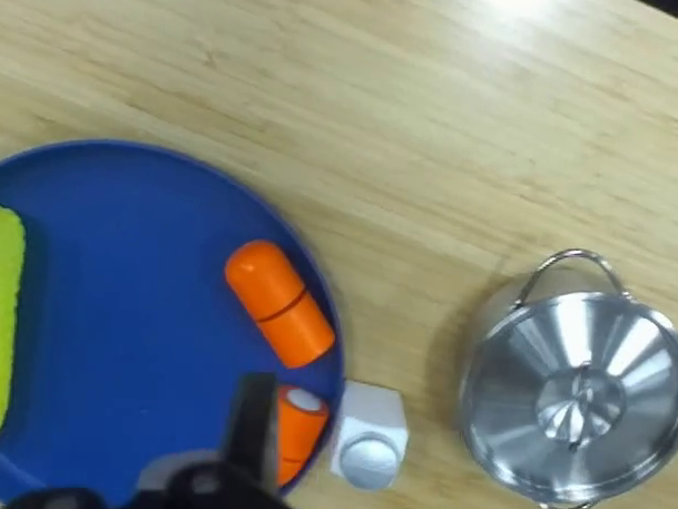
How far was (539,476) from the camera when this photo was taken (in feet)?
1.391

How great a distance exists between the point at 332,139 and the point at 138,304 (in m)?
0.145

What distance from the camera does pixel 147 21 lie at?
41.6 centimetres

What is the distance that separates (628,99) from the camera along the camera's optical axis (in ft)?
1.388

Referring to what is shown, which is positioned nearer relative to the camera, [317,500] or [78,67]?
[78,67]

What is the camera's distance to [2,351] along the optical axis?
44.5 cm

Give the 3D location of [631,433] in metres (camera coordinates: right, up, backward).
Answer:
(0.152, -0.093, -0.417)

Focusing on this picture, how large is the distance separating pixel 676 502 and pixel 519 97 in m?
0.277

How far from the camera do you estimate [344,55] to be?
41.9 cm

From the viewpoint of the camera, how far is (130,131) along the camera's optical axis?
43.3cm

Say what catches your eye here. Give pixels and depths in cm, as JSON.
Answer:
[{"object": "plate", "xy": [121, 345], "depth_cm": 47.4}, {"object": "carrot", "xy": [303, 421], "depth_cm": 45.1}]

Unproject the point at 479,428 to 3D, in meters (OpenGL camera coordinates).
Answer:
(0.073, -0.091, -0.419)

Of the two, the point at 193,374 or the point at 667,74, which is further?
the point at 193,374

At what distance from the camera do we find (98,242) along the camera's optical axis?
45.3 centimetres

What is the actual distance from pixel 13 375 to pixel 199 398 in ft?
0.358

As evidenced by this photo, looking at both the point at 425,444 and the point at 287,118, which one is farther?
the point at 425,444

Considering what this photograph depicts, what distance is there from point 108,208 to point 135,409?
12.4 cm

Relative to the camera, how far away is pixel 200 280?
0.459 m
